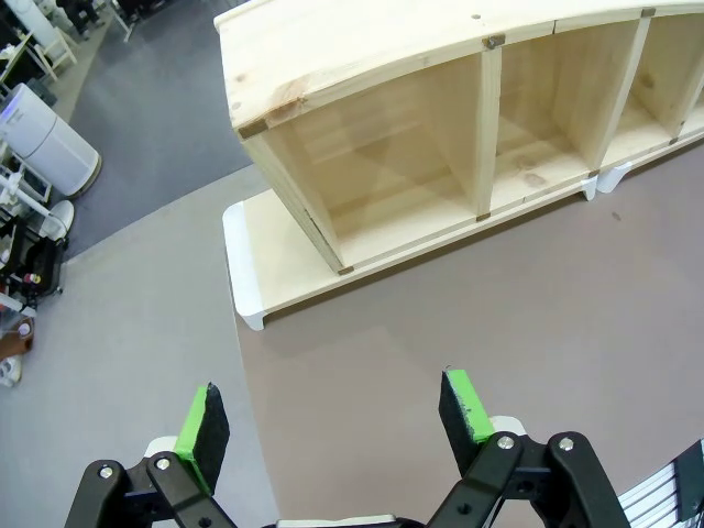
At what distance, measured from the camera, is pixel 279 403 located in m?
0.52

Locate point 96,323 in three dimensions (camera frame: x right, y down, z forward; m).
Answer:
(-1.348, 0.285, 1.796)

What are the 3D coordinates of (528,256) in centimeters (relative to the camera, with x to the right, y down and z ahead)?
(24.4, -1.8, 51.5)

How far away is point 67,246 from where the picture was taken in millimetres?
2113

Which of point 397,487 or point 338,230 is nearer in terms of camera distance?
point 397,487

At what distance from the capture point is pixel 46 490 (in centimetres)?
145.7

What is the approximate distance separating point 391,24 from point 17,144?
8.174ft

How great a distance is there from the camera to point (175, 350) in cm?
160.7

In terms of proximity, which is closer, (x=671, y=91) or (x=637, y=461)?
(x=637, y=461)

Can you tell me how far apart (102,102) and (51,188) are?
2.790ft

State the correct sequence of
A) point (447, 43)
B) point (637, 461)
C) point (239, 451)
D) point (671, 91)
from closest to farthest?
point (447, 43), point (637, 461), point (671, 91), point (239, 451)

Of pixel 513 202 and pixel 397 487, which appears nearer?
pixel 397 487

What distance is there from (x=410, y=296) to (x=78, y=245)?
2.36 metres

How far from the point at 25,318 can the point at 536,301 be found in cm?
277.6

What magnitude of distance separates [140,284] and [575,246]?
1.91 metres

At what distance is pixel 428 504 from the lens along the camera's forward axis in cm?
42.2

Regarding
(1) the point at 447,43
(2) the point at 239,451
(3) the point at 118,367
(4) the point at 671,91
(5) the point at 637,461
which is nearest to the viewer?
(1) the point at 447,43

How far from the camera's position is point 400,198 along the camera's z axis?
526 mm

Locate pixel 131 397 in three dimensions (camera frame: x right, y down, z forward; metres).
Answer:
(-1.004, 0.583, 1.566)

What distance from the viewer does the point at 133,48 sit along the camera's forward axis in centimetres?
302.2

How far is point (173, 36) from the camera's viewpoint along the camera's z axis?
2.86m

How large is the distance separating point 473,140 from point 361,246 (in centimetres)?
19.9

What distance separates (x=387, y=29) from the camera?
0.27 meters
